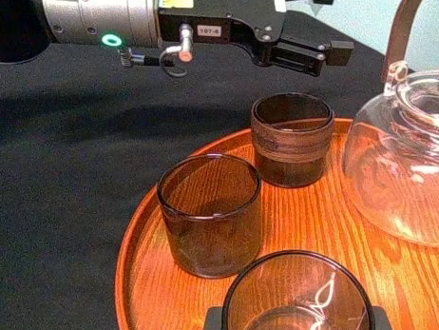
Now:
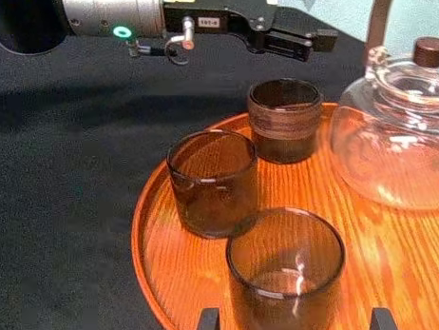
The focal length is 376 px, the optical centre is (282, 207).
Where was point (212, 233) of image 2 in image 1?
[209, 271]
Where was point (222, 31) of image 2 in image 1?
[225, 41]
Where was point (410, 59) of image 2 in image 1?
[437, 77]
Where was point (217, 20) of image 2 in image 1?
[218, 28]
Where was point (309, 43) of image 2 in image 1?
[321, 56]
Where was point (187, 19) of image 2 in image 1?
[185, 27]
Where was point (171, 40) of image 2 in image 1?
[166, 50]
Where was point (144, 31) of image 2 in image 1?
[137, 40]
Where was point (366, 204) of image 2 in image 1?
[382, 238]
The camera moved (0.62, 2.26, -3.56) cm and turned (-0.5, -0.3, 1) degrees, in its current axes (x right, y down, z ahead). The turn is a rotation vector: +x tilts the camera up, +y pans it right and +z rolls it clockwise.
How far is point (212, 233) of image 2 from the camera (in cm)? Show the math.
Match in image 1: (209, 271)
Lens distortion: small
Corrected for the turn = (209, 271) rotated by (0.5, 0.3, -1) degrees = (212, 269)
Parallax in y = 269 - 233 = 36 px
Pixels from centre = 269 - 207 = 62 px
Depth = (focal length · move down - pixels from centre · move ahead) / parallax = (376 · 2.26 - 62 · (-3.56)) / 36 = (849.76 - (-220.72)) / 36 = 1070.48 / 36 = 29.7 cm
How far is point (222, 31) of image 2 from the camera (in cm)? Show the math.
Match in image 1: (225, 41)
Lens distortion: small
Corrected for the turn = (225, 41) rotated by (0.5, 0.3, -1) degrees = (224, 38)
Parallax in y = 38 - 31 = 7 px, too small to triangulate
Depth by eye ≈ 33.8 cm
